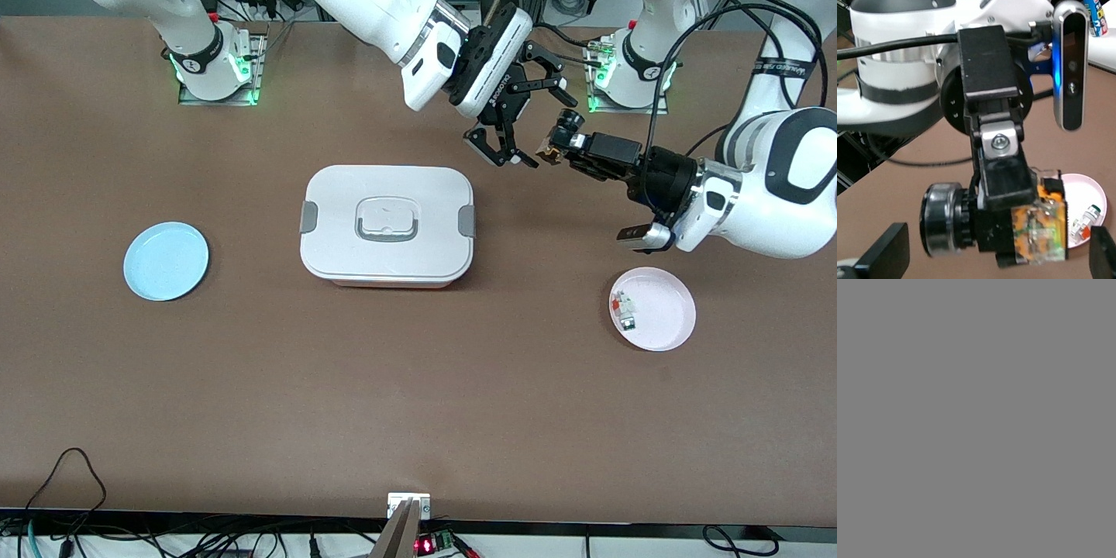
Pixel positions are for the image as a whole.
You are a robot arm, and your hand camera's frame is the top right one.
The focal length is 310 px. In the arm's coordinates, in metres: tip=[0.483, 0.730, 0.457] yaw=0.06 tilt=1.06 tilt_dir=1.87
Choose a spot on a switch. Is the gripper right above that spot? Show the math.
Switch: at (1040, 234)
Where the gripper would land: (1033, 268)
Gap right in the image ~ 0.011 m
Gap up in the image ~ 0.013 m
Image right, in the arm's axes = (cos(yaw), sin(yaw)) = (cos(0.06), sin(0.06)) = (0.998, 0.060)
Image up, in the arm's axes = (-sin(yaw), cos(yaw)) = (-0.060, 0.998)
Move = gap right * image right + gap up * image up = 0.011 * (0.998, 0.060) + 0.013 * (-0.060, 0.998) = (0.010, 0.014) m
New position = tip + move = (0.483, 0.730) + (0.010, 0.014) = (0.493, 0.744) m
Distance to move = sqrt(0.010**2 + 0.014**2) = 0.017 m
Lined up (within 0.02 m)? 0.017 < 0.02, so yes
